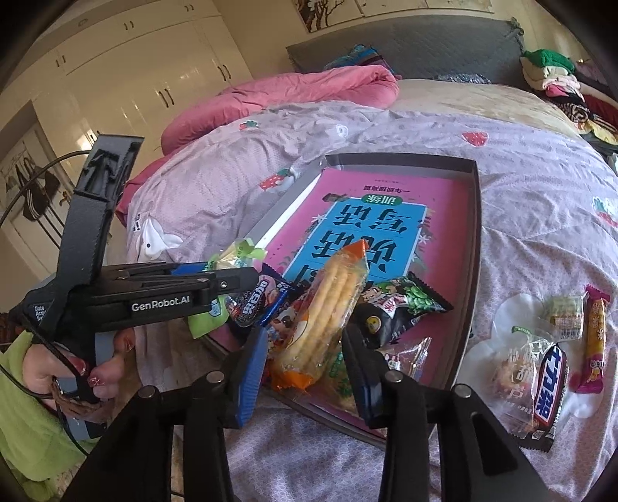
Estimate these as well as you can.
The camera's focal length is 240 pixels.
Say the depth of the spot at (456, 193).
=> I'd estimate 22.4 centimetres.
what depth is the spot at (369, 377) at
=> Approximately 7.5 centimetres.
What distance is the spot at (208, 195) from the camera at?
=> It's roughly 38.6 centimetres from the lens.
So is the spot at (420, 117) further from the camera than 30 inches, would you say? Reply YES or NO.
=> NO.
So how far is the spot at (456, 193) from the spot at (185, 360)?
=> 34.5 centimetres or so.
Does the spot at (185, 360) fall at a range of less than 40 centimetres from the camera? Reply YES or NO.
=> YES.
